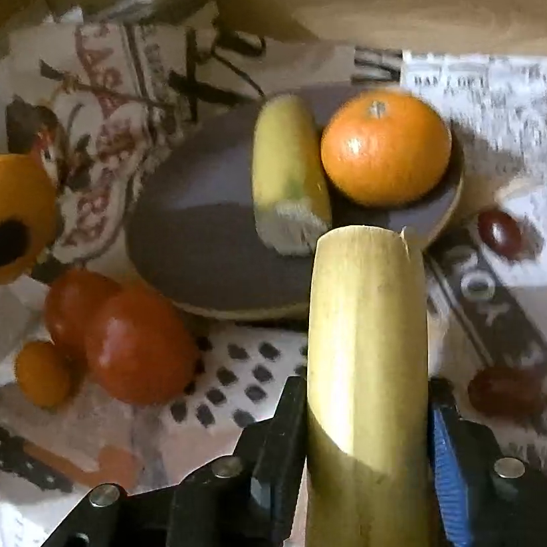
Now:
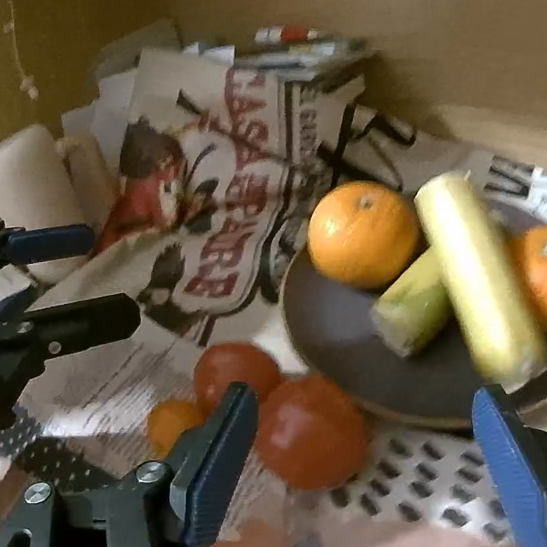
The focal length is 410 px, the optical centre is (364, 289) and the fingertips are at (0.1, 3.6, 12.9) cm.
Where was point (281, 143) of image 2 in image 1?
[134, 83]
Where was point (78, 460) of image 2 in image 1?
out of view
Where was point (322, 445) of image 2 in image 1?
[139, 357]
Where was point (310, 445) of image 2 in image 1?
[126, 359]
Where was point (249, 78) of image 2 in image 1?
[94, 30]
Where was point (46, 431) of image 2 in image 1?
out of view
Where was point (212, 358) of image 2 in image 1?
[61, 294]
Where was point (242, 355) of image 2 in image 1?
[85, 284]
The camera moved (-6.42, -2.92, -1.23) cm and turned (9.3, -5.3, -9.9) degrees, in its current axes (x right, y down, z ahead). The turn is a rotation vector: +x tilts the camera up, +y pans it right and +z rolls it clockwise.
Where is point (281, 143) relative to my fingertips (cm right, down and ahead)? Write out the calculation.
Same point in image 1: (134, 83)
Lens distortion: too large to triangulate
Depth ≈ 31.2 cm
Right of the camera ≈ -6.7 cm
Down from the camera ≈ -11.9 cm
From the fingertips = (right, down, depth) - fingertips = (-6.7, -11.9, 31.2) - (0.1, 3.6, 12.9) = (-6.8, -15.5, 18.3) cm
Between the fingers? no
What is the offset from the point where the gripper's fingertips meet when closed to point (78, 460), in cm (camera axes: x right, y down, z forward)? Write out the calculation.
Same point in image 1: out of view, so can't triangulate
Depth ≈ 17.1 cm
Right of the camera ≈ -15.9 cm
Down from the camera ≈ 9.4 cm
From the fingertips = (right, down, depth) - fingertips = (-15.9, 9.4, 17.1) - (0.1, 3.6, 12.9) = (-16.0, 5.8, 4.2) cm
Between the fingers? no
